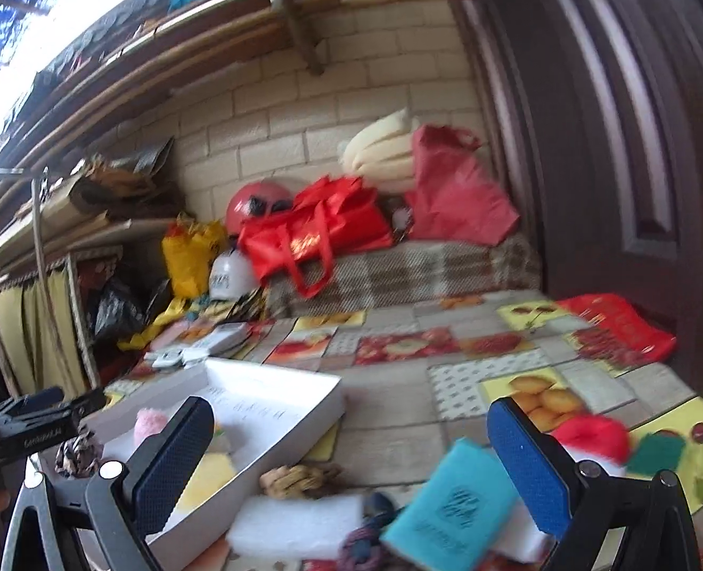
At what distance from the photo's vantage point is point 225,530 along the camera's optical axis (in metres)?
0.18

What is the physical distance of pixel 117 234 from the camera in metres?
0.88

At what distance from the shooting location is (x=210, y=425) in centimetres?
9.7

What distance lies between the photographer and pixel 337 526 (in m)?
0.17

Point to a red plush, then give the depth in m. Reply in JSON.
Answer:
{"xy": [593, 435], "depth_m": 0.164}

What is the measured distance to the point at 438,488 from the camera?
0.14 m

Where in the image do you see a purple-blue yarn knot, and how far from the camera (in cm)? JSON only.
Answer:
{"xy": [364, 545], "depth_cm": 13.2}

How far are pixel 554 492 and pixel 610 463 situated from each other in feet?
0.44

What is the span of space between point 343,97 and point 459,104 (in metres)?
0.43

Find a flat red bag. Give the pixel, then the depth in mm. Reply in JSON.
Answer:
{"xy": [620, 325], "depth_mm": 553}

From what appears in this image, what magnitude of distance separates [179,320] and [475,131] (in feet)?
4.06

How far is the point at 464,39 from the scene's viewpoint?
87.8 centimetres

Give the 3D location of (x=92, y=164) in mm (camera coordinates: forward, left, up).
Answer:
(756, 825, 404)

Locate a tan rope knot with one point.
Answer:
[301, 477]

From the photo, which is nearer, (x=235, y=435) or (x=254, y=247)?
(x=235, y=435)

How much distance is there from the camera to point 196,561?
149 mm

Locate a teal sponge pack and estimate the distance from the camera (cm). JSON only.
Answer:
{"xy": [449, 513], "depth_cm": 12.8}

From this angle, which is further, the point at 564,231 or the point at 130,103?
the point at 130,103

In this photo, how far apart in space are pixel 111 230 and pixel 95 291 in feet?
1.18

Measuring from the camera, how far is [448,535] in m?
0.12

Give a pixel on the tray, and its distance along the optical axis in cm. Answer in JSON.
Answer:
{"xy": [274, 454], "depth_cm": 23.7}

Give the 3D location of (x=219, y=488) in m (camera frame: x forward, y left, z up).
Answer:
(0.184, 0.092, -0.140)

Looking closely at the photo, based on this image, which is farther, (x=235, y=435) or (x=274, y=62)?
(x=274, y=62)
